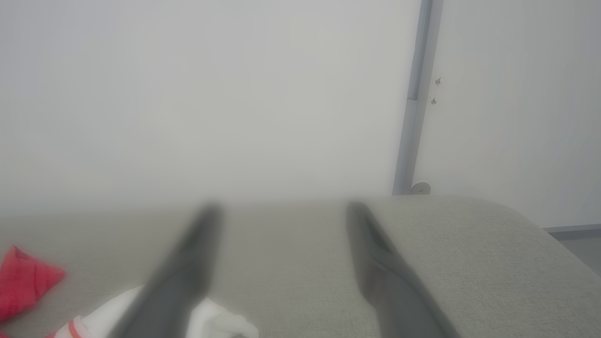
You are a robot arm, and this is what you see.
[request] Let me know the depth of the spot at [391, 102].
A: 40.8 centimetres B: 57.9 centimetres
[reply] B: 57.9 centimetres
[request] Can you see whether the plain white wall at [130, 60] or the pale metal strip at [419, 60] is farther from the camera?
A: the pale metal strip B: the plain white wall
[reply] A: the pale metal strip
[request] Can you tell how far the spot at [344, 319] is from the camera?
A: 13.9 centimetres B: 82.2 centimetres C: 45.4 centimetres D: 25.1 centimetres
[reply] D: 25.1 centimetres
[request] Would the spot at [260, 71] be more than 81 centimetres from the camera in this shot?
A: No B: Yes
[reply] A: No
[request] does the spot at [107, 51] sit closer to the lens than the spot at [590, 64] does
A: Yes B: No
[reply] A: Yes
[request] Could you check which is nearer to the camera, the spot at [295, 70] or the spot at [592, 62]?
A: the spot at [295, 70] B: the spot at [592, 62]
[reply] A: the spot at [295, 70]
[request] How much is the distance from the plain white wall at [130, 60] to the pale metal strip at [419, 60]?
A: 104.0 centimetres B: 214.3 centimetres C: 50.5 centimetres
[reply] C: 50.5 centimetres
